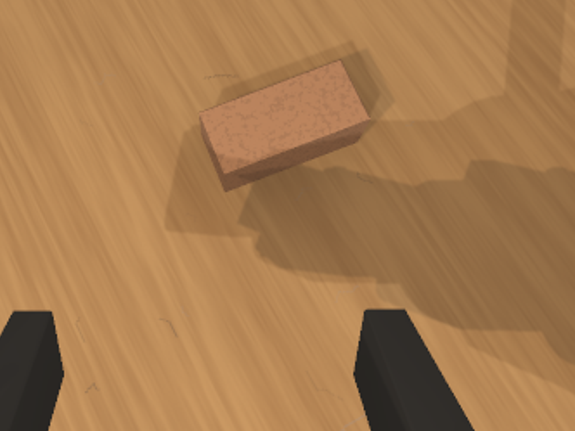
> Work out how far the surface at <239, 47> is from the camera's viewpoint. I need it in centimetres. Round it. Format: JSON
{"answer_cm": 26}
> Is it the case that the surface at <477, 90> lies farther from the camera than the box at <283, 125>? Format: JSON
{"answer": true}
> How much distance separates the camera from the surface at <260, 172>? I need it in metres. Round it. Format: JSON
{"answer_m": 0.23}
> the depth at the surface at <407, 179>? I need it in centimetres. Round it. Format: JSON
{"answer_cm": 25}
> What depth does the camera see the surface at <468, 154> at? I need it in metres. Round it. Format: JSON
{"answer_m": 0.25}
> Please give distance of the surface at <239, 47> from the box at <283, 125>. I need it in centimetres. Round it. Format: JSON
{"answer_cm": 6}
